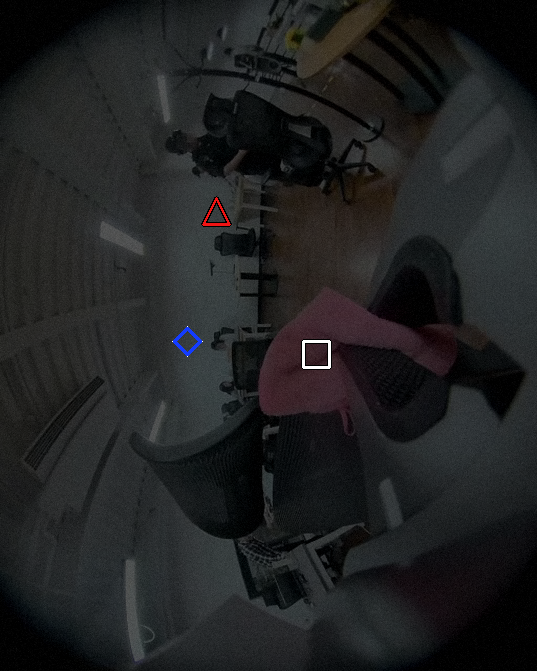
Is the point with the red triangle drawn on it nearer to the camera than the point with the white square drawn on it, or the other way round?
the point with the white square drawn on it
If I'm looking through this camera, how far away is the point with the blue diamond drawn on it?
3.46 meters
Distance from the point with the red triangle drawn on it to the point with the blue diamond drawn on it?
2.98 meters
